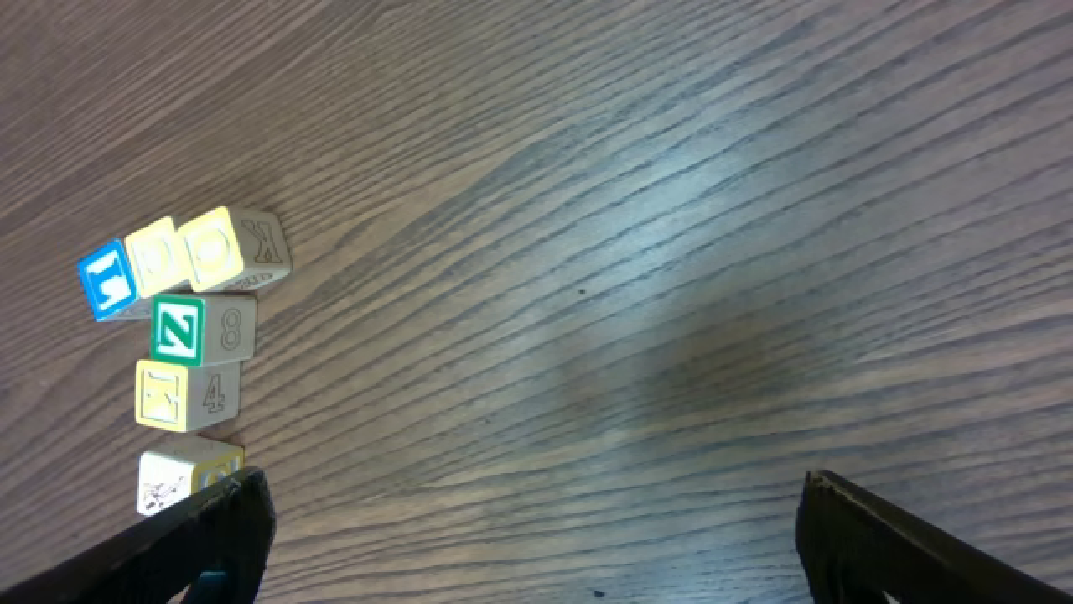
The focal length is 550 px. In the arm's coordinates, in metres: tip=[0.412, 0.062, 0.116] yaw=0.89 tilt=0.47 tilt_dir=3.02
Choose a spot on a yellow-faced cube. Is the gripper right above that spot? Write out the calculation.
Yellow-faced cube: pixel (191, 462)
Where the gripper would land: (614, 376)
Error right in the picture ≈ -0.184 m
Error up in the picture ≈ -0.045 m
Picture right, in the arm's axes = (cos(yaw), sin(yaw)) = (cos(0.89), sin(0.89)) = (0.629, 0.777)
Picture up, in the arm's axes = (-sin(yaw), cos(yaw)) = (-0.777, 0.629)
Move = error right * picture right + error up * picture up = -0.184 * (0.629, 0.777) + (-0.045) * (-0.777, 0.629) = (-0.081, -0.171) m
New position = tip + move = (0.412, 0.062) + (-0.081, -0.171) = (0.331, -0.109) m
Length of the move = sqrt((-0.081)^2 + (-0.171)^2) = 0.189 m
Lined up (within 0.02 m)? 0.189 >= 0.02, so no
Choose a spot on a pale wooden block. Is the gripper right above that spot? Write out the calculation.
Pale wooden block: pixel (185, 395)
Where the gripper would land: (614, 376)
Error right in the picture ≈ -0.184 m
Error up in the picture ≈ -0.014 m
Picture right, in the arm's axes = (cos(yaw), sin(yaw)) = (cos(0.89), sin(0.89)) = (0.629, 0.777)
Picture up, in the arm's axes = (-sin(yaw), cos(yaw)) = (-0.777, 0.629)
Move = error right * picture right + error up * picture up = -0.184 * (0.629, 0.777) + (-0.014) * (-0.777, 0.629) = (-0.105, -0.152) m
New position = tip + move = (0.412, 0.062) + (-0.105, -0.152) = (0.307, -0.090) m
Length of the move = sqrt((-0.105)^2 + (-0.152)^2) = 0.185 m
Lined up (within 0.02 m)? 0.185 >= 0.02, so no
